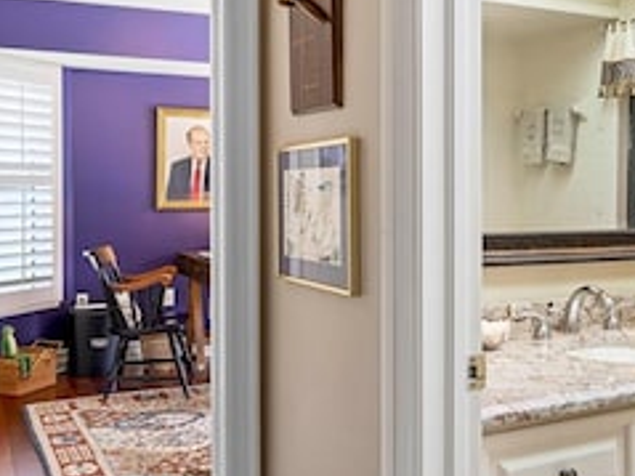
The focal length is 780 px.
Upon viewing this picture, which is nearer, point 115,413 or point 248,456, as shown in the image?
point 248,456

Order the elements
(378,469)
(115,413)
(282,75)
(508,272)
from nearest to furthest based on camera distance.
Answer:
(378,469) < (282,75) < (508,272) < (115,413)

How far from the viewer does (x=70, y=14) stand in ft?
16.3

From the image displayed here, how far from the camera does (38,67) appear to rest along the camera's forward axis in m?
5.00

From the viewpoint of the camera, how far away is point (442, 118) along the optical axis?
1.32 meters

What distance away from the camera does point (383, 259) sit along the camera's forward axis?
139 cm

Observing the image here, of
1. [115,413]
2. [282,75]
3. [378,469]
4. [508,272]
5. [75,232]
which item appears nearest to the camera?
[378,469]

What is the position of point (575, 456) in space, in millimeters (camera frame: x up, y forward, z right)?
(-442, 1626, 530)

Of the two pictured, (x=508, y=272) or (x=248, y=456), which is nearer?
(x=248, y=456)

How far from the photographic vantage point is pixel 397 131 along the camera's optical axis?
4.41 feet

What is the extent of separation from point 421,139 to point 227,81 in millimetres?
692

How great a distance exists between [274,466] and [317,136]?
81 cm

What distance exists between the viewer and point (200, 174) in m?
5.75

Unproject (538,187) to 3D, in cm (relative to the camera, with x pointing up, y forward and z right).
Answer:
(16, 234, 67)

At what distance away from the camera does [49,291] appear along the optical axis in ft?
17.0

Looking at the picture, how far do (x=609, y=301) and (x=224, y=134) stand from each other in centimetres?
131

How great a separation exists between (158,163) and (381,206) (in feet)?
14.5

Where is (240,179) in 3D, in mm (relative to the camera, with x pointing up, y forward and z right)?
(144, 1858, -183)

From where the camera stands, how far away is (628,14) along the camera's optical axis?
2.39 m

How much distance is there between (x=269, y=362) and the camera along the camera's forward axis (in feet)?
6.25

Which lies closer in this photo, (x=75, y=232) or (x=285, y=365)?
(x=285, y=365)

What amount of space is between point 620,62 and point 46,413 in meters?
3.49

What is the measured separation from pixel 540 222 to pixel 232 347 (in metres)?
1.02
